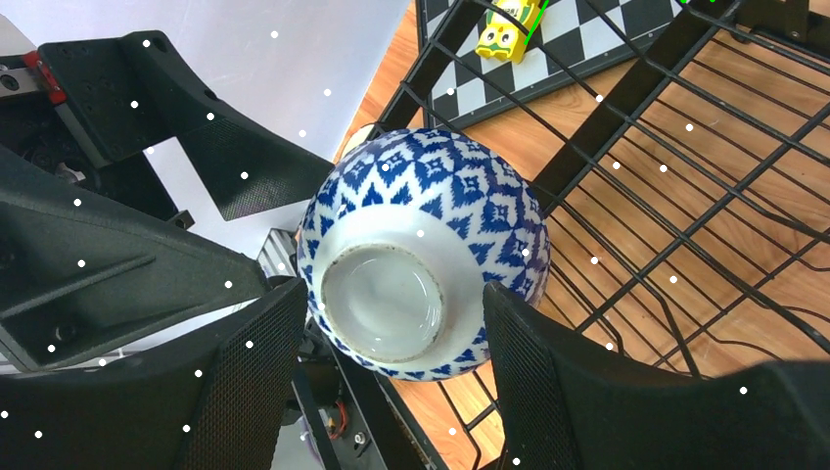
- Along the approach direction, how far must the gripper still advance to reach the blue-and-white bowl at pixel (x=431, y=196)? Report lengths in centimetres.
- 2.5 cm.
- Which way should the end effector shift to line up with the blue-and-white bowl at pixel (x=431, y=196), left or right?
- Right.
